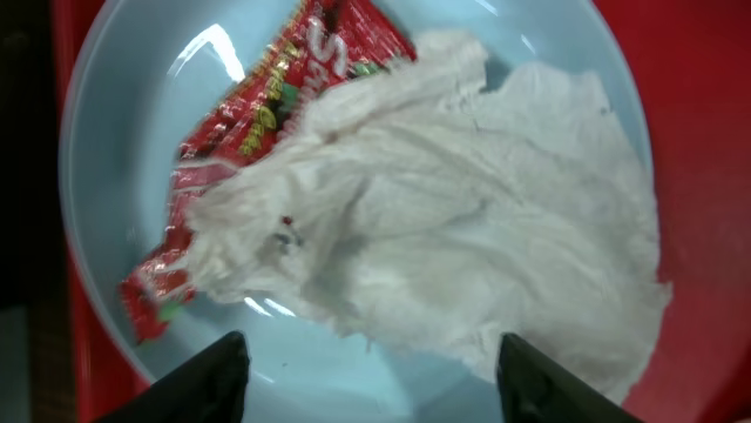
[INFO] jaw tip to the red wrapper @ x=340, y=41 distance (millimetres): 87
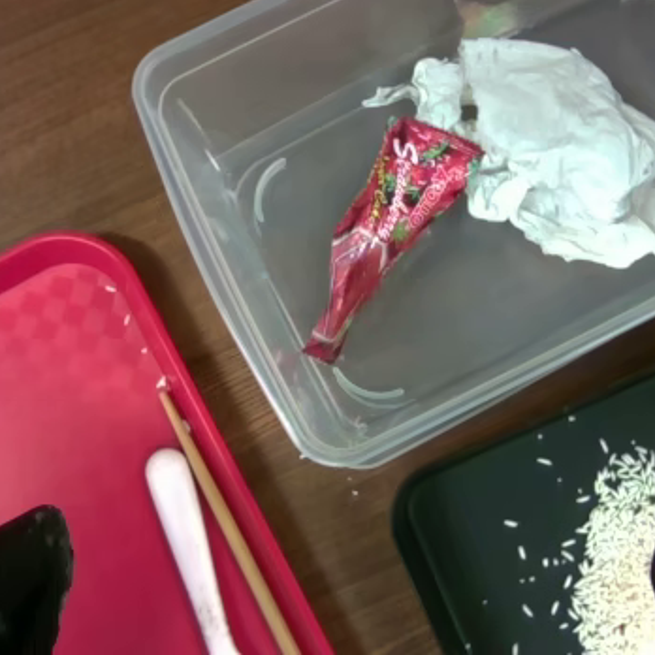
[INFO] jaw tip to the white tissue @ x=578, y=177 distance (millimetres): 226
